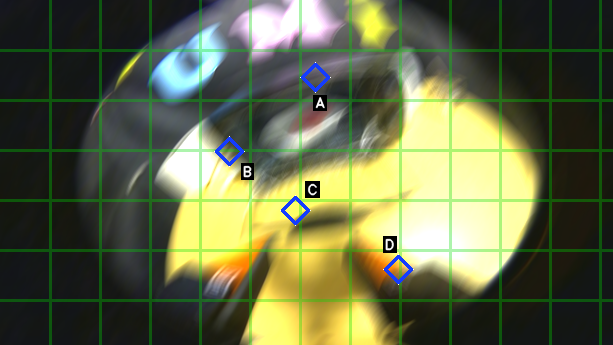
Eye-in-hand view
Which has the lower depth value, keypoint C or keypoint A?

keypoint A

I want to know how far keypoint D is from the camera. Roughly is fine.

3 inches

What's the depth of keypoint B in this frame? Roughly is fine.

10 inches

